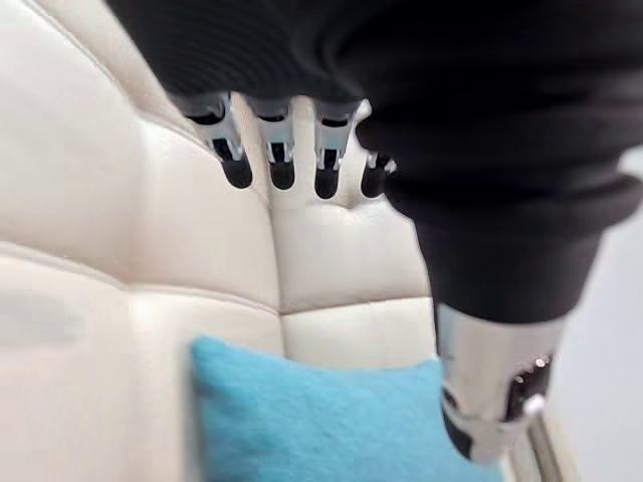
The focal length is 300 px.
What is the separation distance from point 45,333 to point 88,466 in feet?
0.236

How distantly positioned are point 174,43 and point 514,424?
119 millimetres

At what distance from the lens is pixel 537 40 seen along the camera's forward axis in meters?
0.036

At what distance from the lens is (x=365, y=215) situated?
59.5 centimetres

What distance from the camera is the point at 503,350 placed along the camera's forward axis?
0.062 m

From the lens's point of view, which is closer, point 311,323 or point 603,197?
point 603,197

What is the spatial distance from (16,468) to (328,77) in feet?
0.652

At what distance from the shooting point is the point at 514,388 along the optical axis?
6.7cm

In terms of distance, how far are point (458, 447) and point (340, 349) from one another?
1.413 feet

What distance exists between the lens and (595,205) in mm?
45

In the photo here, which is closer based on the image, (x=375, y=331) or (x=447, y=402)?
(x=447, y=402)

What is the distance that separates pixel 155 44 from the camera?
0.225ft

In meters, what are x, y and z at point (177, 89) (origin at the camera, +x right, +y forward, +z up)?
(-0.042, 0.084, 0.044)

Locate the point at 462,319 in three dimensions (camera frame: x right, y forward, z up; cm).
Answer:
(2.7, 6.2, -1.4)

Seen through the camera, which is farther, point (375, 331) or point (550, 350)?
point (375, 331)

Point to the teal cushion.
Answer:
(322, 422)

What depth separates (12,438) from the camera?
12.8 centimetres

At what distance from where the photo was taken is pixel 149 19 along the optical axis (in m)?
0.062
